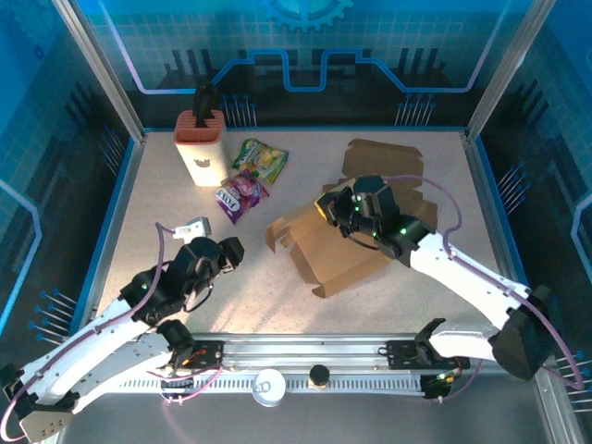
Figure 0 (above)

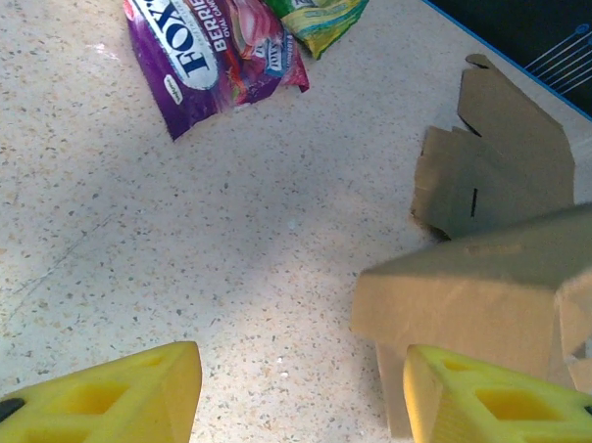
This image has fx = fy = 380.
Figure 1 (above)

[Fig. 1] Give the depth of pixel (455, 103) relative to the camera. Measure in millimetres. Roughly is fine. 515 mm
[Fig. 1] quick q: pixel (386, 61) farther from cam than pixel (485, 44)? no
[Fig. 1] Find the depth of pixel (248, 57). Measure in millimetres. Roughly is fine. 328 mm
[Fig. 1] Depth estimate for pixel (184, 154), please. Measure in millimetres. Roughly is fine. 298 mm
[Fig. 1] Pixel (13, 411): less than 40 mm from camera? no
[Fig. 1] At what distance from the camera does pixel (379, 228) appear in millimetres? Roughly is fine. 373 mm
